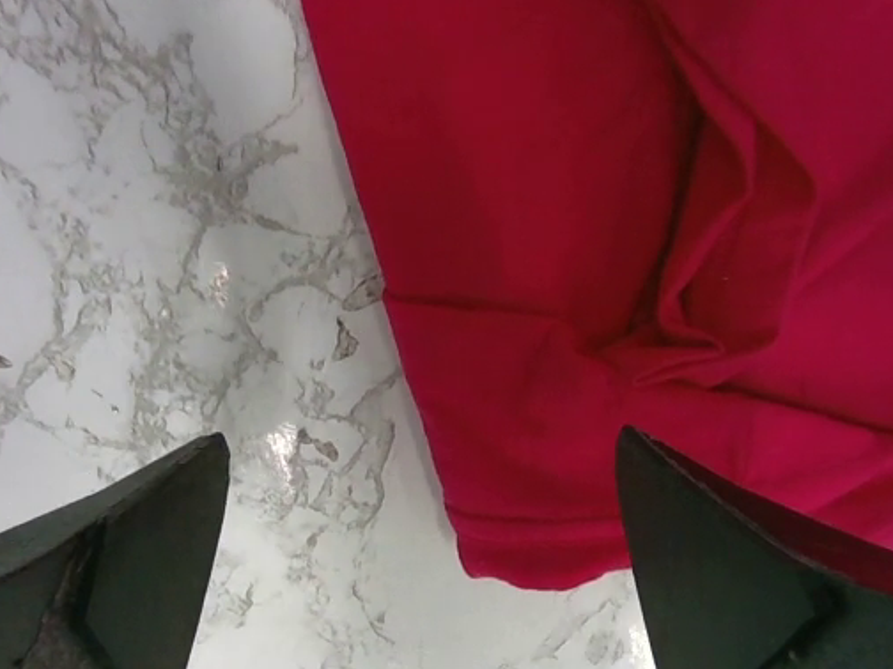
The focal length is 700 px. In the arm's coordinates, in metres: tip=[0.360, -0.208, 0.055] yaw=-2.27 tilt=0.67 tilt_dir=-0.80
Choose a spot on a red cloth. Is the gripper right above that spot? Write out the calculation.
Red cloth: pixel (670, 179)
Where the gripper would land: (410, 409)
Error right in the image ≈ 0.065 m
Error up in the image ≈ 0.058 m
Image right, in the arm's axes = (cos(yaw), sin(yaw)) = (cos(-2.27), sin(-2.27)) = (-0.644, -0.765)
Image up, in the arm's axes = (-sin(yaw), cos(yaw)) = (0.765, -0.644)
Move = error right × image right + error up × image up = 0.065 × (-0.644, -0.765) + 0.058 × (0.765, -0.644) = (0.003, -0.087) m
Target = tip + move = (0.360, -0.208) + (0.003, -0.087) = (0.363, -0.295) m
Distance to move = √(0.003² + (-0.087)²) = 0.087 m
Lined up (within 0.02 m)? 0.087 ≥ 0.02, so no
